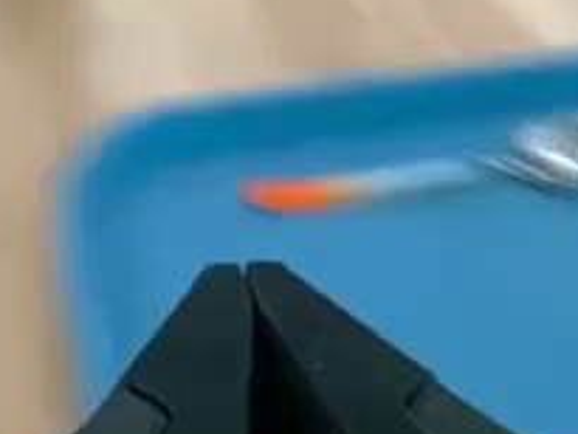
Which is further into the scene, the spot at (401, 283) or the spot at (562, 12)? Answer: the spot at (562, 12)
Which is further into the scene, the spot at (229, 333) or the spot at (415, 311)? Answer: the spot at (415, 311)
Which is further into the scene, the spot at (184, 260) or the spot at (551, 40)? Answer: the spot at (551, 40)
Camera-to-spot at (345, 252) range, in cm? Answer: 38.7 cm
